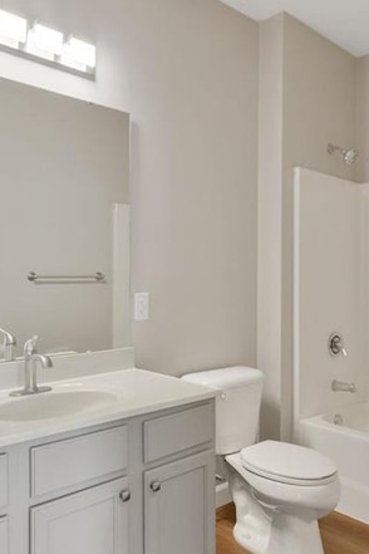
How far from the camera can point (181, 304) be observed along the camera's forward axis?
96.5 inches

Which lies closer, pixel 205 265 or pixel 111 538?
pixel 111 538

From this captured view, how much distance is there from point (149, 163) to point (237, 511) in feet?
5.61

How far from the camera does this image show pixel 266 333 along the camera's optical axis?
283 centimetres

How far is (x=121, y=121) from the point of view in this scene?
2.16 meters

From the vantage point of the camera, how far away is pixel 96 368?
2041mm

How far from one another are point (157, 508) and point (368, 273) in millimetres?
2227

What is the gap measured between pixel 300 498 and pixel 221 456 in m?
0.61

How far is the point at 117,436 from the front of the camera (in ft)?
4.94

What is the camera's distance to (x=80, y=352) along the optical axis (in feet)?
6.55

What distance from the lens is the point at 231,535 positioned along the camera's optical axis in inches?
93.7

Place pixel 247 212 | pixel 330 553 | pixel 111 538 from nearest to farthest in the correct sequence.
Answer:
pixel 111 538
pixel 330 553
pixel 247 212

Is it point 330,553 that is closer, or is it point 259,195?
point 330,553

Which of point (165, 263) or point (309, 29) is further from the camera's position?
point (309, 29)

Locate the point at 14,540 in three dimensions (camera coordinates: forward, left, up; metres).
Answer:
(1.26, 0.45, -0.70)

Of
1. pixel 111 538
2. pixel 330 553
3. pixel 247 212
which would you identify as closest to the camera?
pixel 111 538

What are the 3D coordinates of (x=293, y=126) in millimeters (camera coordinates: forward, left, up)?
(2851, -606, 852)

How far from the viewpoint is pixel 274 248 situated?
2.81 metres

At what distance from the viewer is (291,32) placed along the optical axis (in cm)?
285

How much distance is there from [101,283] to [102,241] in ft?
0.58

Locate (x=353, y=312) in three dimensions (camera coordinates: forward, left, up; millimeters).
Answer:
(3219, -1068, -229)

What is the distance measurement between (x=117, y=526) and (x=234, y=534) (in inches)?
42.0

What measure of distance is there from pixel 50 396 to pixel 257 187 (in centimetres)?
173
